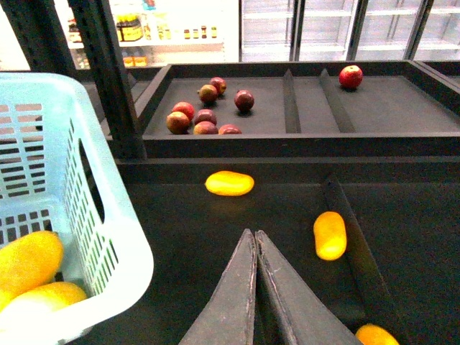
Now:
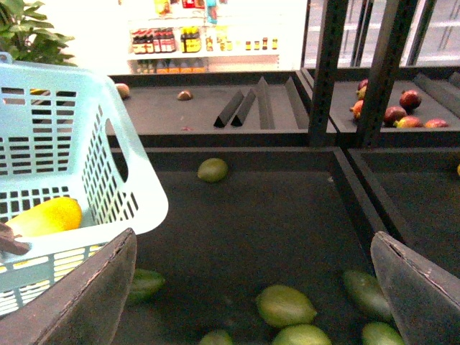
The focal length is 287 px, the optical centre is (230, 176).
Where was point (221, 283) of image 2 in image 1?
hidden
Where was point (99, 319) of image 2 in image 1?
on the gripper
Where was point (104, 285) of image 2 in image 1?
on the gripper
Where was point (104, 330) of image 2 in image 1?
on the gripper
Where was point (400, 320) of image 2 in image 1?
on the gripper
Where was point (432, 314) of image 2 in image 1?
on the gripper
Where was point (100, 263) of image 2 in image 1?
on the gripper
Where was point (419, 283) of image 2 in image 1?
on the gripper
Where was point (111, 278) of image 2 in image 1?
on the gripper
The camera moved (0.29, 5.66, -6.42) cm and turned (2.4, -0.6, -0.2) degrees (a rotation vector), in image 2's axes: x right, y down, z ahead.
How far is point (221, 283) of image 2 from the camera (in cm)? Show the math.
In image 1: hidden, so can't triangulate
Depth by eye ≈ 54.3 cm
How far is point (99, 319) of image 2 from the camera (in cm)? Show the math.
In image 1: it moves with the camera, so can't triangulate
Depth by eye ≈ 7.6 cm
